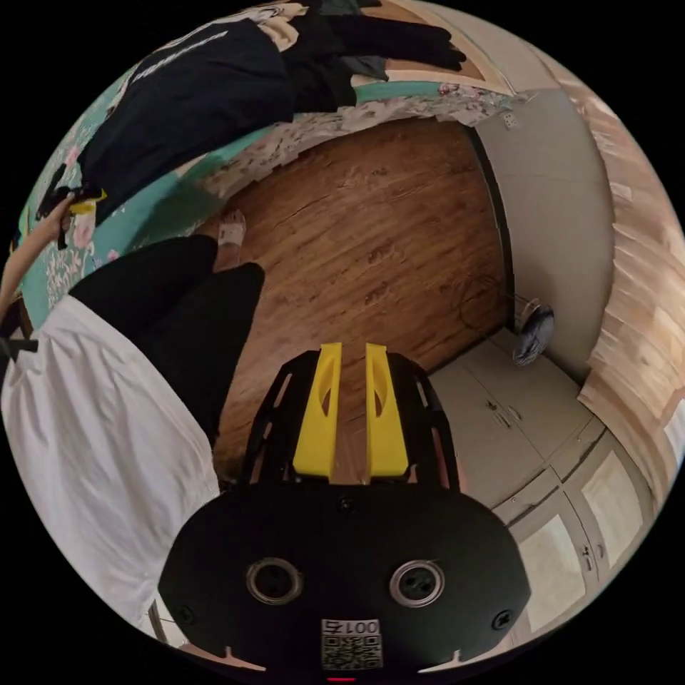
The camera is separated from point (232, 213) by 26.8 in.
